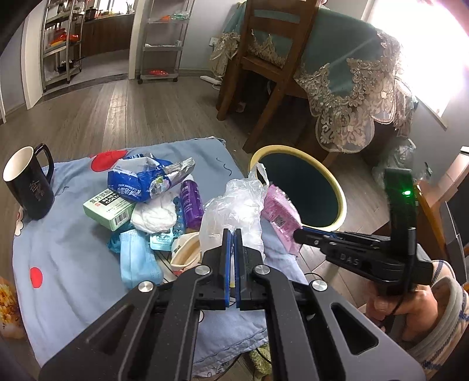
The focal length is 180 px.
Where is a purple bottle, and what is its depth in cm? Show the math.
Pixel: (192, 202)
Endpoints: (180, 207), (202, 203)
Apparent size = sqrt((202 - 180)^2 + (207 - 203)^2) = 22 px
True size: about 3.6 cm
Depth = focal length * true size / apparent size = 180 * 3.6 / 22 = 29.5 cm
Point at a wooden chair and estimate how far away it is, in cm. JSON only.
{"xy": [264, 64], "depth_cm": 63.8}
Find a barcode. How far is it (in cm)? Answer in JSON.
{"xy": [121, 217], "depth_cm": 19.6}
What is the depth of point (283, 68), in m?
0.55
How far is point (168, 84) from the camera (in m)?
1.22
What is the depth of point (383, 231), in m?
0.40
